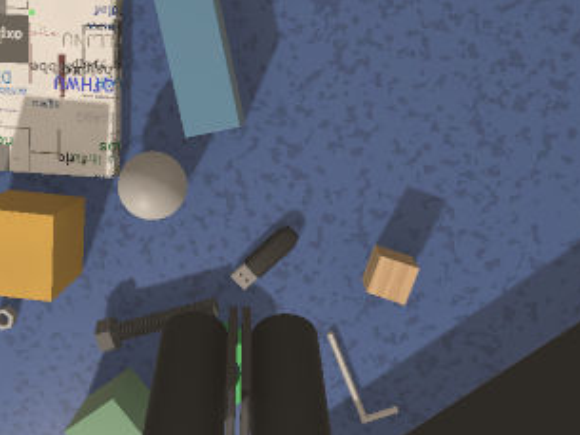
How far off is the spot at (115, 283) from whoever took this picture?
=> 0.37 m
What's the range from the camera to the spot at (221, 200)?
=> 0.36 m
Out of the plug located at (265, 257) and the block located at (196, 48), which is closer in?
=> The block
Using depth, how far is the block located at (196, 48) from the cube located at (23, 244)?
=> 0.14 m
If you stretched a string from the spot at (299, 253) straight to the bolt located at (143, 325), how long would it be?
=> 0.11 m
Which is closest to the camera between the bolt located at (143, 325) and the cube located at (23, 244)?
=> The cube
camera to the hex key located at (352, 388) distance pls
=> 0.38 m
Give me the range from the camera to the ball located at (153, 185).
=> 0.32 m
